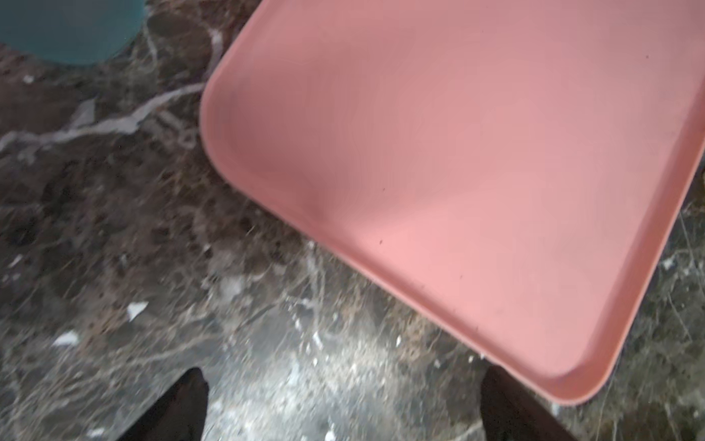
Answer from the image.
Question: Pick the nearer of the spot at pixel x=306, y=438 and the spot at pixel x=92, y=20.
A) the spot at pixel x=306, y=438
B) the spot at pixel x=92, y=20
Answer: B)

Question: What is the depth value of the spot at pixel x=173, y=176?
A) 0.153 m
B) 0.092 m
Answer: A)

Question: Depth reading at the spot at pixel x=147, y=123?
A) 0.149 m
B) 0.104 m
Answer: A)

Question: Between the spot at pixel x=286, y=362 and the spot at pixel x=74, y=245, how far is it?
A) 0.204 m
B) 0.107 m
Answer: B)

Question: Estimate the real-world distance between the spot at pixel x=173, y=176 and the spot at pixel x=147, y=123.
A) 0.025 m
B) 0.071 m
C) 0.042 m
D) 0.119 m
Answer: A)

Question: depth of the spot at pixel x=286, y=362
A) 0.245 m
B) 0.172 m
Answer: B)

